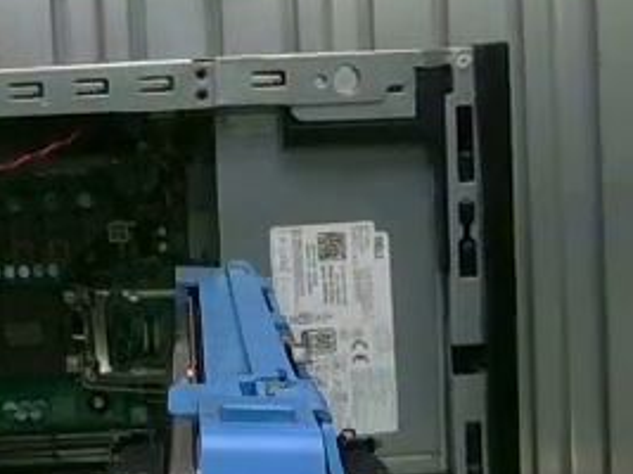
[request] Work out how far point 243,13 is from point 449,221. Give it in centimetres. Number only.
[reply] 20
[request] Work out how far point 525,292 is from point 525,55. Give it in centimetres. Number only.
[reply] 13
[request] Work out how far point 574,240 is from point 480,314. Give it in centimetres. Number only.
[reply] 20
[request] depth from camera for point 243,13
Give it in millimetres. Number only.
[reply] 477
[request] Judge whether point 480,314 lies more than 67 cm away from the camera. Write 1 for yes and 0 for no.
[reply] 0
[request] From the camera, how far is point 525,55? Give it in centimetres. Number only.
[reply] 50
